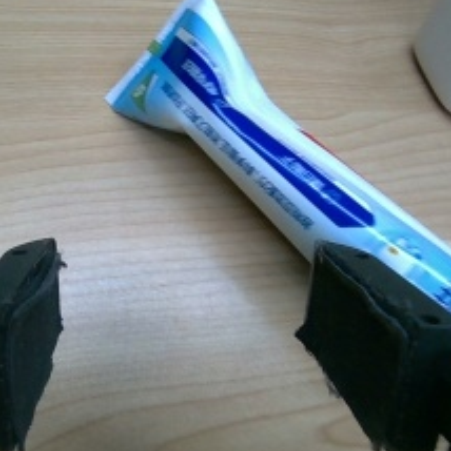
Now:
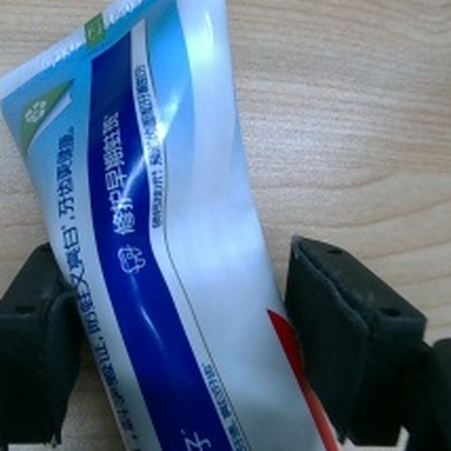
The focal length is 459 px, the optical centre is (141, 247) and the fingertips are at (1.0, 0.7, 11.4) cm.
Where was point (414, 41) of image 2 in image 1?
[342, 57]
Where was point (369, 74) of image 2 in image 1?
[322, 71]
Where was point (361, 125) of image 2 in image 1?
[324, 92]
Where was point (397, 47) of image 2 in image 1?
[334, 60]
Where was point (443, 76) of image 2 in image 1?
[362, 71]
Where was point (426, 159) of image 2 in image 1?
[364, 105]
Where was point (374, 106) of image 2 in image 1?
[329, 84]
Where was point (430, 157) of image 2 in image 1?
[366, 104]
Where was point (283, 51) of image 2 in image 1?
[273, 63]
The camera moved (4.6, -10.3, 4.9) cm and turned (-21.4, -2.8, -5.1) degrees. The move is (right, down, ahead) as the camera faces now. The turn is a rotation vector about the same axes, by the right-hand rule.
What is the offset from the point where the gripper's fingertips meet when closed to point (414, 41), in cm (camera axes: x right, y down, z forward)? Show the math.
Same point in image 1: (342, 57)
Lens distortion: small
With the camera's turn undone = (342, 57) rotated by (21.4, 2.8, 5.1) degrees = (460, -176)
Disparity in y = -176 - 41 = -217 px
Pixels from centre = -176 - 247 = -423 px
Depth = (focal length * move down - pixels from centre * move ahead) / disparity = (459 * (-10.3) - (-423) * 4.9) / (-217) = (-4727.7 - (-2072.7)) / (-217) = -2655 / (-217) = 12.2 cm
Right of the camera = (x - centre x) * depth / focal length = (414 - 141) * 12.2 / 459 = 7.3 cm
Down from the camera = (y - centre y) * depth / focal length = (41 - 247) * 12.2 / 459 = -5.5 cm
Offset = (right, down, depth) - fingertips = (7.3, -5.5, 12.2) - (1.0, 0.7, 11.4) = (6.3, -6.2, 0.8) cm
Would closing now pinch that exact spot? no
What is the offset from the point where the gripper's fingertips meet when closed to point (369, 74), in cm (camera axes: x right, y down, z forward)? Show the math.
Same point in image 1: (322, 71)
Lens distortion: small
With the camera's turn undone = (322, 71) rotated by (21.4, 2.8, 5.1) degrees = (428, -155)
Disparity in y = -155 - 74 = -229 px
Pixels from centre = -155 - 247 = -402 px
Depth = (focal length * move down - pixels from centre * move ahead) / disparity = (459 * (-10.3) - (-402) * 4.9) / (-229) = (-4727.7 - (-1969.8)) / (-229) = -2757.9 / (-229) = 12.0 cm
Right of the camera = (x - centre x) * depth / focal length = (369 - 141) * 12.0 / 459 = 6.0 cm
Down from the camera = (y - centre y) * depth / focal length = (74 - 247) * 12.0 / 459 = -4.5 cm
Offset = (right, down, depth) - fingertips = (6.0, -4.5, 12.0) - (1.0, 0.7, 11.4) = (5.0, -5.2, 0.6) cm
Would closing now pinch that exact spot? no
